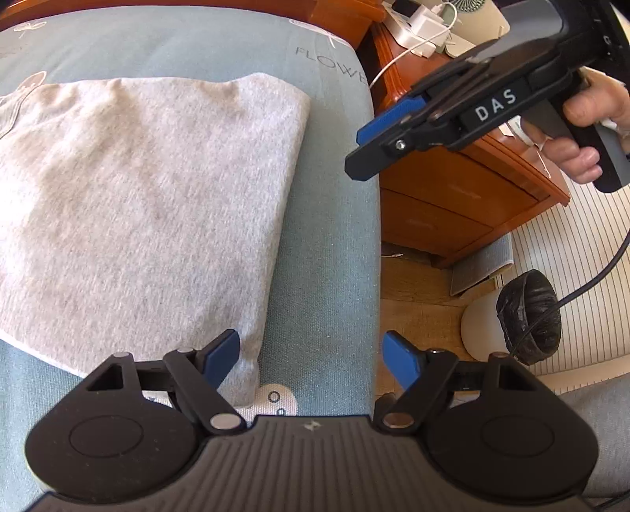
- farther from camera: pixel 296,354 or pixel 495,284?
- Pixel 495,284.
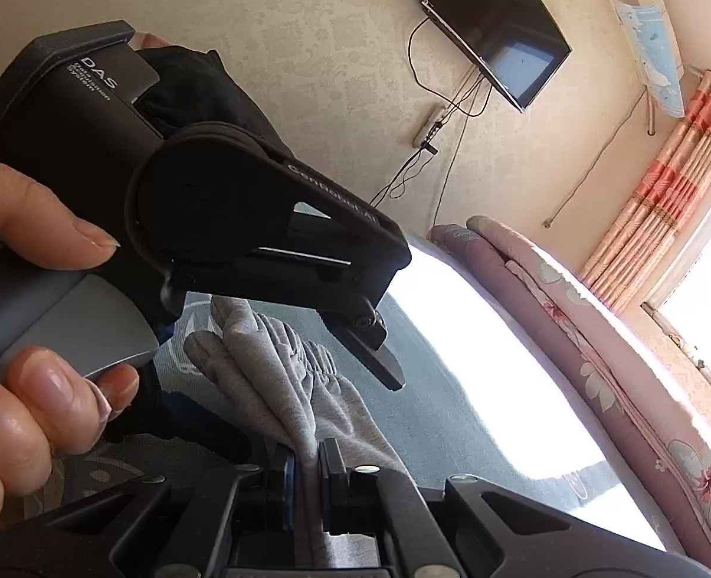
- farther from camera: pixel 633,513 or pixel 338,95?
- Pixel 338,95.
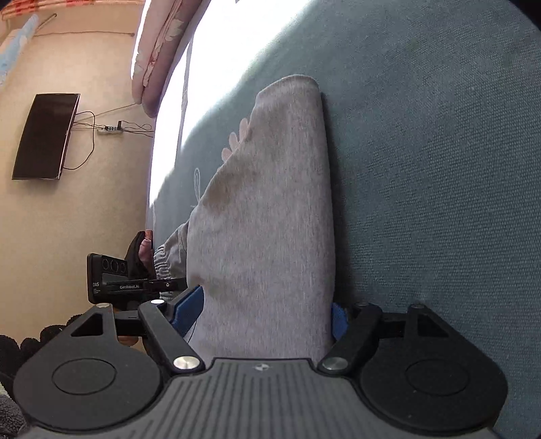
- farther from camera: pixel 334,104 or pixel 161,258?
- Pixel 161,258.
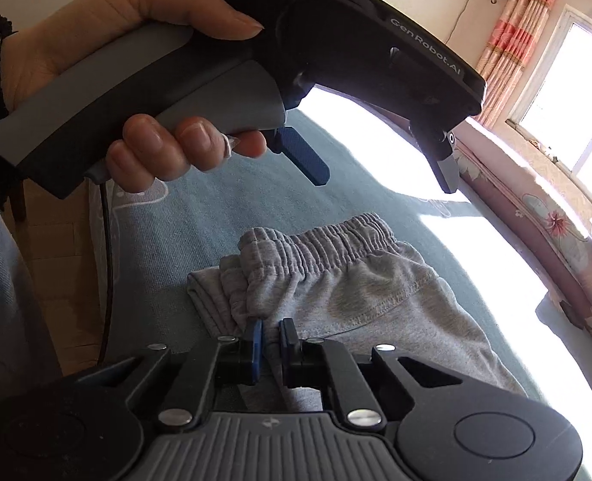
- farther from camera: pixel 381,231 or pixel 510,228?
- Pixel 510,228.
